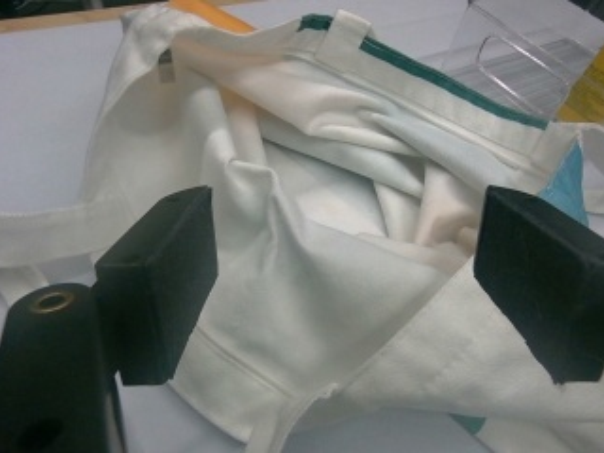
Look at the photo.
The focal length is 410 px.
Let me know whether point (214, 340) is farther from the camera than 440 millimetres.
No

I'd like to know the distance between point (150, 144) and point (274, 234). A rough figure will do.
Roughly 112 millimetres

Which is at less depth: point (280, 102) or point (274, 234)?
Point (274, 234)

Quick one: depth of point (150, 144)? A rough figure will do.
Roughly 253 millimetres

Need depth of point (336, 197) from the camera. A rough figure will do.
Roughly 285 millimetres

